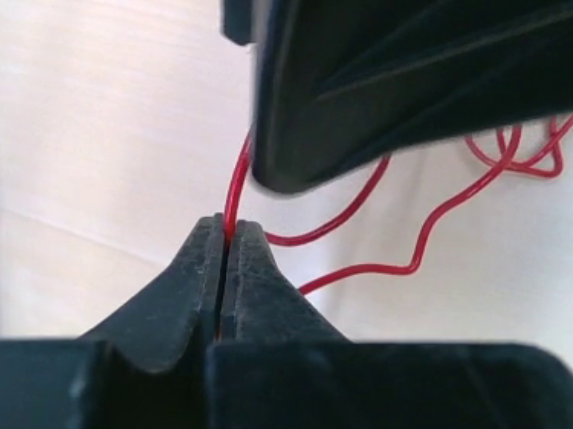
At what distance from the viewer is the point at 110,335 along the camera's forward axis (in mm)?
78

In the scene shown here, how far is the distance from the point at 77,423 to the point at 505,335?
240mm

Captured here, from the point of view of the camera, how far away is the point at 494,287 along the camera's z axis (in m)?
0.252

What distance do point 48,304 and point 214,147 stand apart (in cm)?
11.1

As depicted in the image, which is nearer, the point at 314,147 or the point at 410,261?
the point at 314,147

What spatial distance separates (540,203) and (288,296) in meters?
0.188

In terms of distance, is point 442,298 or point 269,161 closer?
point 269,161

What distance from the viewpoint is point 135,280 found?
280 mm

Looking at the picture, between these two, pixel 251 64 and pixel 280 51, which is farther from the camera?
pixel 251 64

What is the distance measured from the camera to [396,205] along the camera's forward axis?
0.856ft

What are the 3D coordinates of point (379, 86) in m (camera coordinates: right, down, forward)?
(0.017, -0.023, 0.108)

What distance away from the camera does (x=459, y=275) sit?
0.835ft

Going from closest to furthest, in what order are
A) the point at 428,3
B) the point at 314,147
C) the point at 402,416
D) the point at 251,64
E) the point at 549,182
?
the point at 402,416
the point at 428,3
the point at 314,147
the point at 549,182
the point at 251,64

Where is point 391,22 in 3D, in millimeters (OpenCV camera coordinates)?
(17, -31, 95)

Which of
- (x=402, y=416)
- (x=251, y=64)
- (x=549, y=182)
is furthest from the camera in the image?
(x=251, y=64)

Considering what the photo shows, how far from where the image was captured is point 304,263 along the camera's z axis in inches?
10.48

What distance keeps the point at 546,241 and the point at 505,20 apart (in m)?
0.178

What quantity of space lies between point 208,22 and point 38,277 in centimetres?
14.9

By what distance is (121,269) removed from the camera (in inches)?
11.07

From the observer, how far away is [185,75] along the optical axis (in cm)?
28.2

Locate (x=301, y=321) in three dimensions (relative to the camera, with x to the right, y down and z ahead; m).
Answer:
(0.002, 0.015, 0.085)

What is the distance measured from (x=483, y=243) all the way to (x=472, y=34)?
171mm

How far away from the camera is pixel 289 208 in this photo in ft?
0.884
